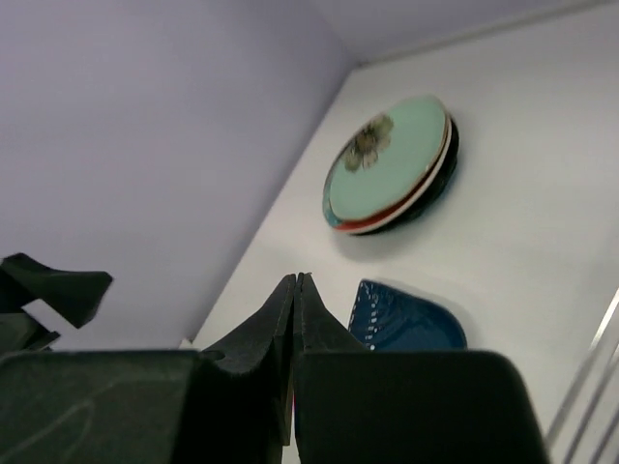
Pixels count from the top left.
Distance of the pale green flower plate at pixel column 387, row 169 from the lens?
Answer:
52.6 cm
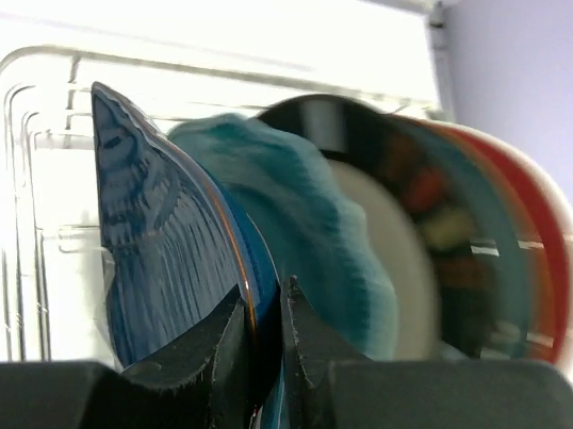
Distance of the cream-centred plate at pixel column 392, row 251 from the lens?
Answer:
20.1 cm
